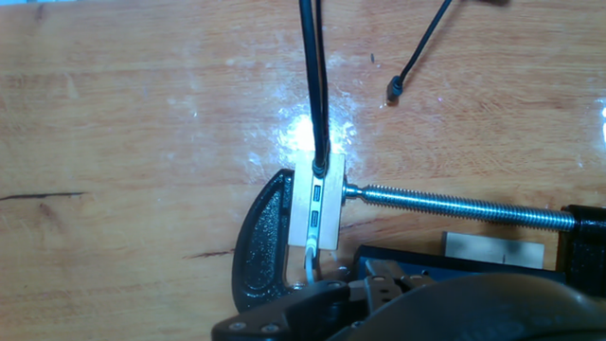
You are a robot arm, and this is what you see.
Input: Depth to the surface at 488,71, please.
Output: About 35.7 centimeters from the camera.
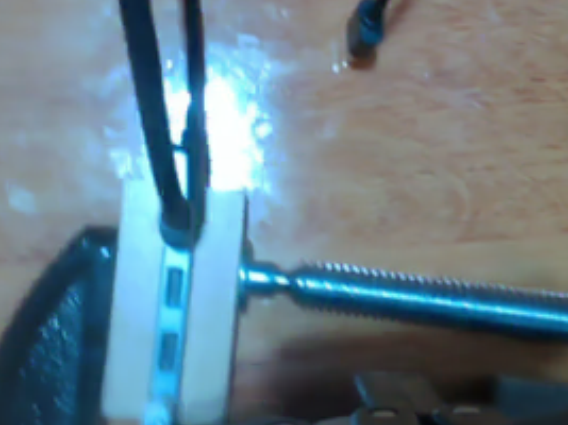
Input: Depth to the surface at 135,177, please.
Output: About 32.3 centimeters from the camera.
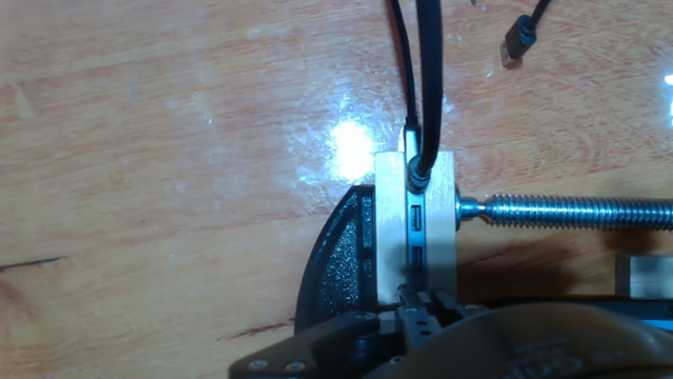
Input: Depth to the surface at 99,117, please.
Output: About 26.9 centimeters from the camera.
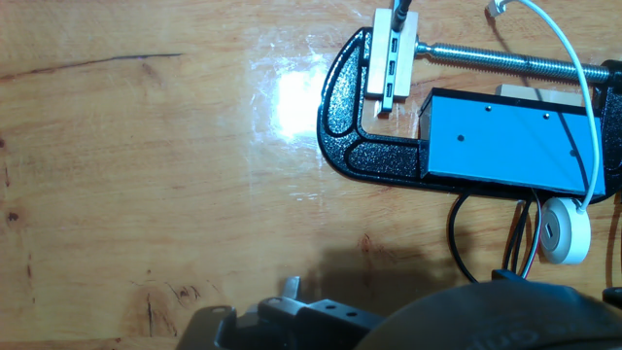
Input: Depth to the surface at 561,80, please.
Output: About 42.0 centimeters from the camera.
